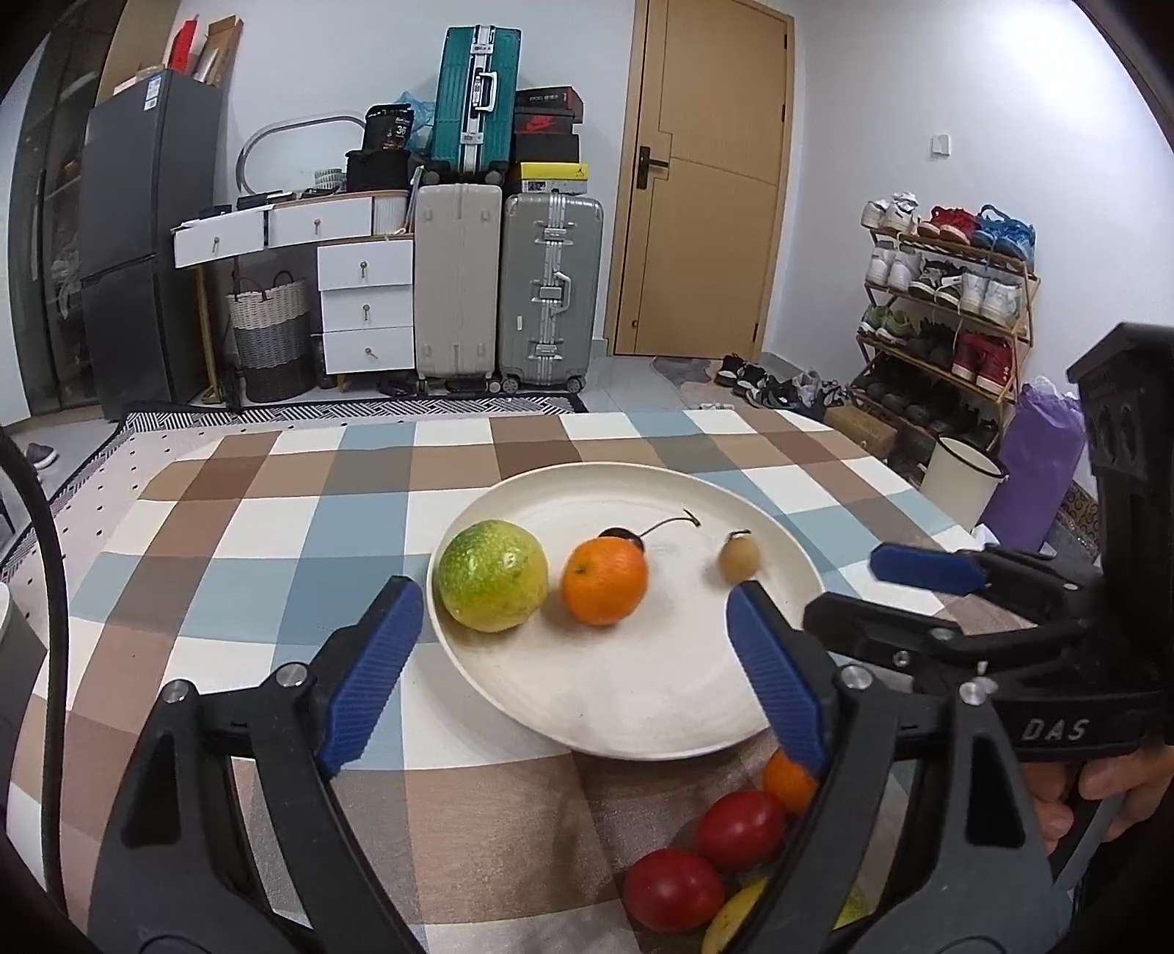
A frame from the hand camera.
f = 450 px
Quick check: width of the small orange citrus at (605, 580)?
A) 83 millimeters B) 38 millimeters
B
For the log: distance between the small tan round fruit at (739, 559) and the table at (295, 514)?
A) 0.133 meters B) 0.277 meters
B
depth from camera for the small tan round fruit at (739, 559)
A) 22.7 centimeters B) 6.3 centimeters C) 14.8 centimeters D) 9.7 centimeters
A
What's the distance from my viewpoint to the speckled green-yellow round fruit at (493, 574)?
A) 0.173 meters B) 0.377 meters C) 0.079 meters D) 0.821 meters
A
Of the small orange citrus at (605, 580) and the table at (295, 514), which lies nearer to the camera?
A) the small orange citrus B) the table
A
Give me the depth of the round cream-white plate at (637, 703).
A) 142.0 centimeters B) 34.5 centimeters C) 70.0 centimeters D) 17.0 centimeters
D
